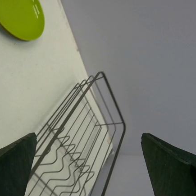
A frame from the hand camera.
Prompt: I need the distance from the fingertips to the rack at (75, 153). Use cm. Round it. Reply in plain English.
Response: Around 43 centimeters, I'd say.

